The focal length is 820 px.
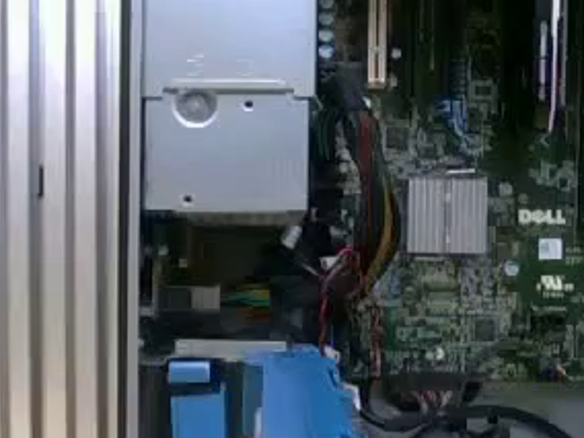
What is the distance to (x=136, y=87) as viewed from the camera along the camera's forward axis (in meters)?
0.31

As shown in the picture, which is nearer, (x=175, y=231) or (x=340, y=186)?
(x=175, y=231)

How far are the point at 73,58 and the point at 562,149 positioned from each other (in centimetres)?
28.2

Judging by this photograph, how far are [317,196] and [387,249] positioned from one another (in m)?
0.06

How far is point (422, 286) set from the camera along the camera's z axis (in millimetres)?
459

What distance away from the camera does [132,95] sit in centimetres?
30.8

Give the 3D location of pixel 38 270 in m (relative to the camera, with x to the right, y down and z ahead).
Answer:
(-0.147, 0.030, 0.463)

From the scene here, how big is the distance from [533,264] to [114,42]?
0.27 m

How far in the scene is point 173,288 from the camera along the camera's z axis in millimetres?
339

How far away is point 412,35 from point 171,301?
21.8 cm

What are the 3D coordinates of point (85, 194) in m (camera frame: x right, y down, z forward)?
(-0.120, -0.014, 0.468)

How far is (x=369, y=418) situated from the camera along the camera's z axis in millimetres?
448

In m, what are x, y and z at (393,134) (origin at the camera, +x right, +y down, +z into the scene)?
(0.055, -0.046, 0.461)

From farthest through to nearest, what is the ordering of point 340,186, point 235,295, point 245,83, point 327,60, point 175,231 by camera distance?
1. point 327,60
2. point 340,186
3. point 235,295
4. point 175,231
5. point 245,83

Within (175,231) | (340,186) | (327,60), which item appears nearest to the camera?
(175,231)

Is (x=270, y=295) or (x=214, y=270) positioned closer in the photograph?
(x=270, y=295)

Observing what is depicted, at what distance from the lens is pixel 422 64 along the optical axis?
464 millimetres

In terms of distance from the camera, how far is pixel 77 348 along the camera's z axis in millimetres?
462

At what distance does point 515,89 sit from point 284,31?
0.16 meters

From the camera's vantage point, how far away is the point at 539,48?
0.40 metres

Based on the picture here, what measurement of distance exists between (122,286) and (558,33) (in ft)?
0.79

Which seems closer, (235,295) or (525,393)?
(235,295)

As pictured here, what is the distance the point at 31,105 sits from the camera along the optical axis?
470 millimetres
